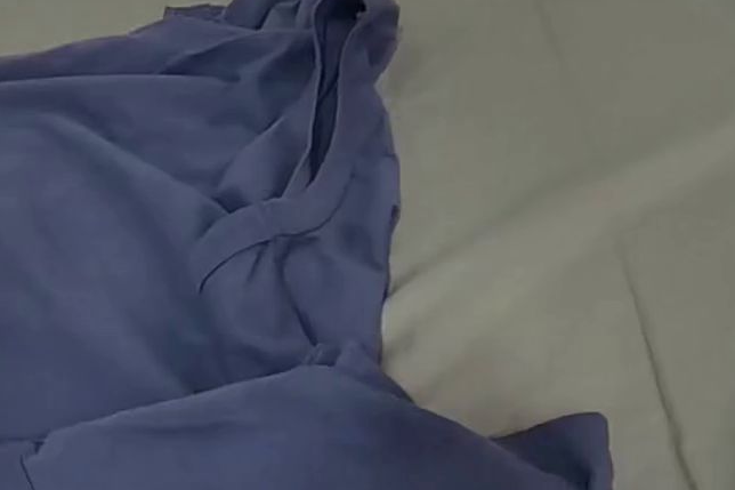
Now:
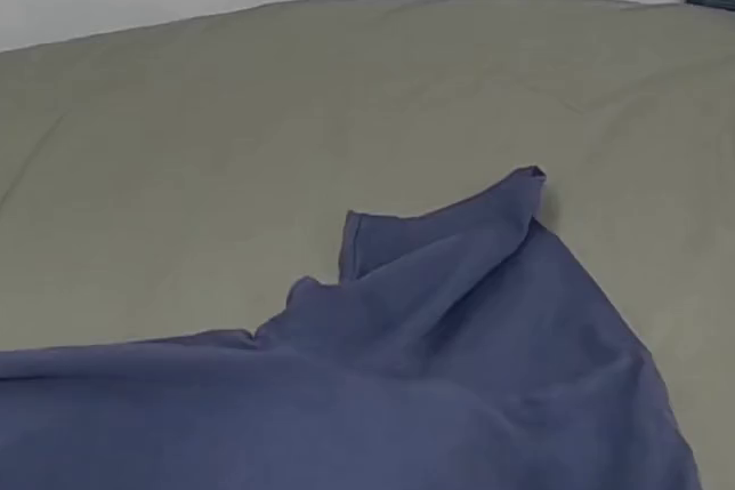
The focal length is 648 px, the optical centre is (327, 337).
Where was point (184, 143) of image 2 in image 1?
[36, 2]
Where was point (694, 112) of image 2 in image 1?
out of view
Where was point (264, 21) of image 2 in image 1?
out of view
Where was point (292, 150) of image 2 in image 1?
out of view
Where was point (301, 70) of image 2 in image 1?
out of view
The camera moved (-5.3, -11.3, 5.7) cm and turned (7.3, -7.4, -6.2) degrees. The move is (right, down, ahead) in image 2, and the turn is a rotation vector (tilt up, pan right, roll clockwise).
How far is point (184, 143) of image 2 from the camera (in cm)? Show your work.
In image 1: (36, 2)
Lens distortion: too large to triangulate
Depth by eye ~ 59.7 cm
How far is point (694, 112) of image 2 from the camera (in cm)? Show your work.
In image 1: out of view, so can't triangulate
Depth by eye ~ 53.0 cm
